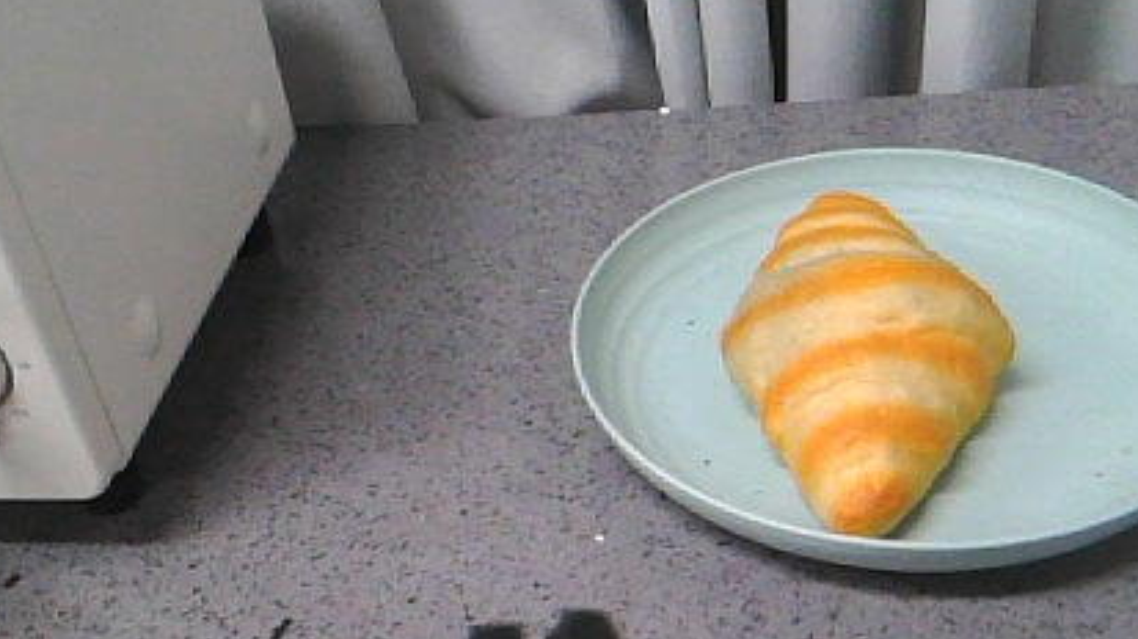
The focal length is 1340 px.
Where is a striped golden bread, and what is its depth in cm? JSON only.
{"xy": [872, 353], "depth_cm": 37.6}
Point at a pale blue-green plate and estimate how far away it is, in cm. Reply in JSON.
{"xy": [1128, 389], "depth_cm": 40.6}
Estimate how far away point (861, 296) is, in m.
0.386
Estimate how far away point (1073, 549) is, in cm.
34.7
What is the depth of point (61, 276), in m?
0.358
